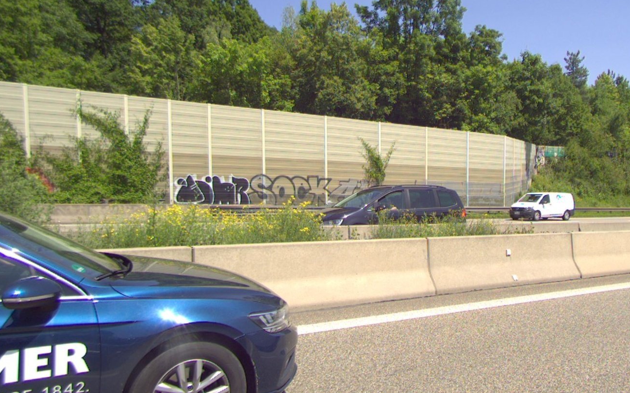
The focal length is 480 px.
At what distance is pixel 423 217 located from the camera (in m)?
8.56

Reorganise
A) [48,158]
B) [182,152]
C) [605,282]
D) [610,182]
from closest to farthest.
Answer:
[605,282]
[48,158]
[182,152]
[610,182]

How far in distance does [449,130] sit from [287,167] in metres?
13.0

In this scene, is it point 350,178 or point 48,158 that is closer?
point 48,158

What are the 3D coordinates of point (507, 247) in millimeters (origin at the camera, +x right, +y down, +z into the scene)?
(3344, 849, 8040)

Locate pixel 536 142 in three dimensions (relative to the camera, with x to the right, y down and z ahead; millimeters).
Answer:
(25356, -5995, 52908)

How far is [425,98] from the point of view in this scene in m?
35.9

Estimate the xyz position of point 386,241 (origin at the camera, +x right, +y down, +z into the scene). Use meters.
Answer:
(1.04, 0.62, 6.90)

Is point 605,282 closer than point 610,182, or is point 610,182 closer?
point 605,282

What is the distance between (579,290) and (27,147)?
22817 millimetres

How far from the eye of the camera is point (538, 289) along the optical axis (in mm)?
7278

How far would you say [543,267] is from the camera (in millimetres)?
8227

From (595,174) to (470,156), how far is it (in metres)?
25.2

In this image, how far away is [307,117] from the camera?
28.3 meters

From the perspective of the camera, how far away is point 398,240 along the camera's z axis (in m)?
7.01

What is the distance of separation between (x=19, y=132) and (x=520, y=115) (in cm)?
3900

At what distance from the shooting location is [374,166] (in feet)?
101

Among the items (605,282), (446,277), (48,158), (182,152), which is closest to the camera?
(446,277)

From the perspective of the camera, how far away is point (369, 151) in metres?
30.6

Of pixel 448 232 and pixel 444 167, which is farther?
pixel 444 167

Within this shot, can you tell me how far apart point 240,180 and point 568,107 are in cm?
4781

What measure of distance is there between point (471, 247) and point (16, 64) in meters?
31.8

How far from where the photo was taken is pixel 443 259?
7.36m
